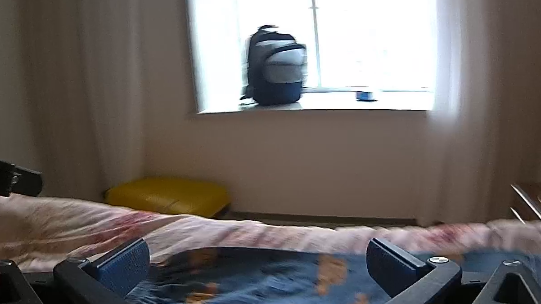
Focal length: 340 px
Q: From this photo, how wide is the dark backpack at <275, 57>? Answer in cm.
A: 32.6 cm
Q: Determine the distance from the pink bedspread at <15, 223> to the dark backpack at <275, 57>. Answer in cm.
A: 145.7 cm
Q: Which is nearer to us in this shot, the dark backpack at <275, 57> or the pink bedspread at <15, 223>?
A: the pink bedspread
